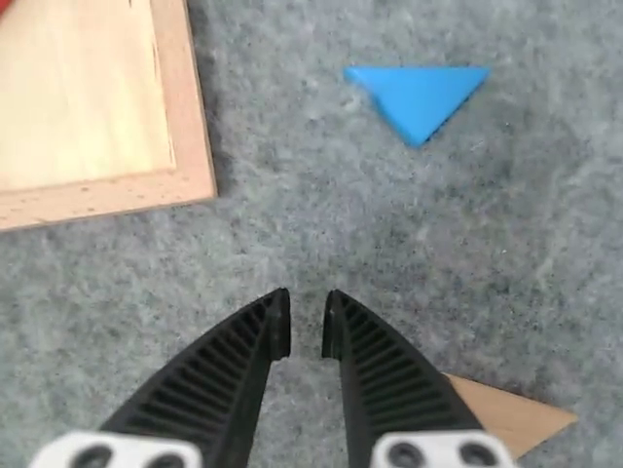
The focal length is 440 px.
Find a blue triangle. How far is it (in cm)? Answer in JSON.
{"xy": [416, 97], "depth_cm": 14.4}
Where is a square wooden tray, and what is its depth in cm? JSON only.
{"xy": [104, 136], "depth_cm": 13.6}
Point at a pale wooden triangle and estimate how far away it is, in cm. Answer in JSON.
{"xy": [520, 421], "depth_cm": 14.9}
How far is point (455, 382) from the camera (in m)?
0.15
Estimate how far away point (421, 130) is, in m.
0.14
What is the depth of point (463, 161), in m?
0.15
